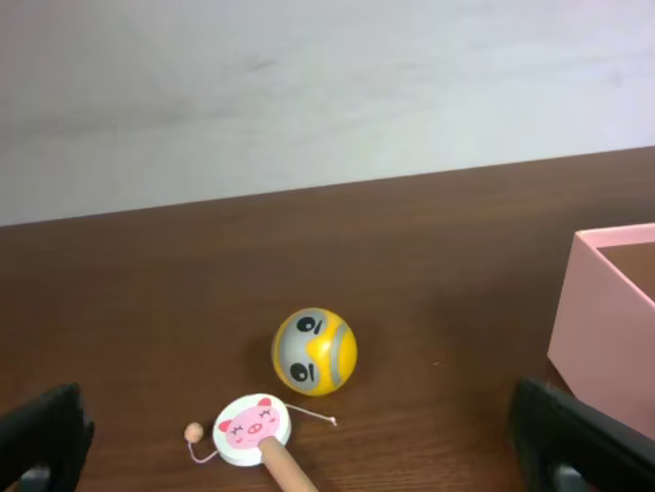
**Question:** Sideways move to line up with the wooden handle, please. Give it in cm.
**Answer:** left by 1.2

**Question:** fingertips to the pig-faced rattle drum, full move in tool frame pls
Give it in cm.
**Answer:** left by 3.2; down by 15.4; forward by 13.0

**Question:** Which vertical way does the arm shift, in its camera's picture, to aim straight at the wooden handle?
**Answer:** down

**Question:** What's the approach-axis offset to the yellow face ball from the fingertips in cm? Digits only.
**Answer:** 15.6

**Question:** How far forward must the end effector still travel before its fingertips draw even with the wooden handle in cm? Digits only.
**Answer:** 10.0

